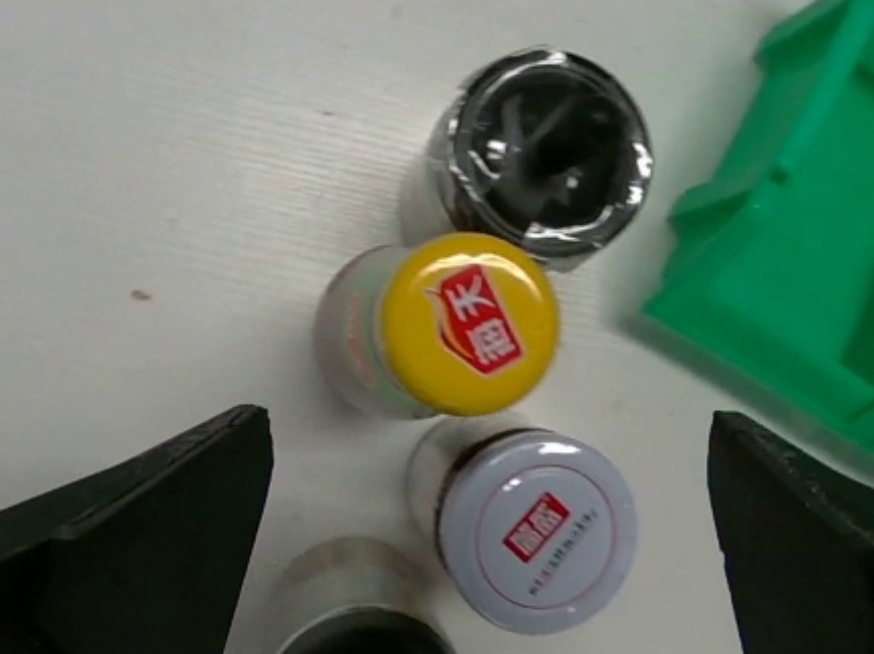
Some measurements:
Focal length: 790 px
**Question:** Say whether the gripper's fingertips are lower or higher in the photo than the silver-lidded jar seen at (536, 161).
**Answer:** lower

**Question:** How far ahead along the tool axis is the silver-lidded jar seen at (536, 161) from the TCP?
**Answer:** 3.9 in

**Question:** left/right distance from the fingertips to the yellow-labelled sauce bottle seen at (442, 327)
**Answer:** 0.3 in to the left

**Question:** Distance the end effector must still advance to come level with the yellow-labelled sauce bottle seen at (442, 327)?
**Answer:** 0.3 in

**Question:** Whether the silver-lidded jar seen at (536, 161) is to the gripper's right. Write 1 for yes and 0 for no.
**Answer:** 1

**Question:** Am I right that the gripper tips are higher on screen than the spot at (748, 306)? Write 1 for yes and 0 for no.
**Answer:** 0

